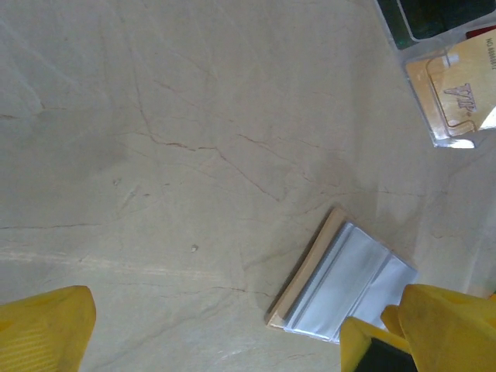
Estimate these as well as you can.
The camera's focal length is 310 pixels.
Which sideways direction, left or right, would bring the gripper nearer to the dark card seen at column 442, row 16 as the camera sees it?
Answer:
right
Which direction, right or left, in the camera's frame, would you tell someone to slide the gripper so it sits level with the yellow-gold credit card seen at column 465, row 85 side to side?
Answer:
right
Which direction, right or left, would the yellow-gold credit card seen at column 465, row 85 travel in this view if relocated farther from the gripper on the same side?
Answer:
right
